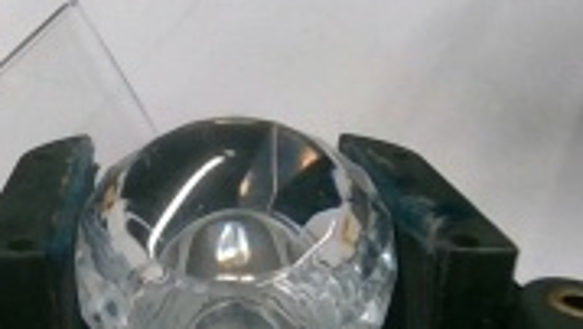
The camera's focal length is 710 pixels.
- the point at column 434, row 125 vs the point at column 389, row 24 closest: the point at column 434, row 125
- the point at column 275, row 327 z-depth: 8.3 cm
- the point at column 372, row 4 depth value: 42.6 cm
- the point at column 291, row 314 camera distance: 8.4 cm
- Distance (the point at column 434, row 125, the point at column 389, row 288): 26.2 cm
- direct distance the point at column 372, row 4–the point at column 275, row 327: 36.2 cm
- measured depth of the point at column 340, row 324: 8.6 cm
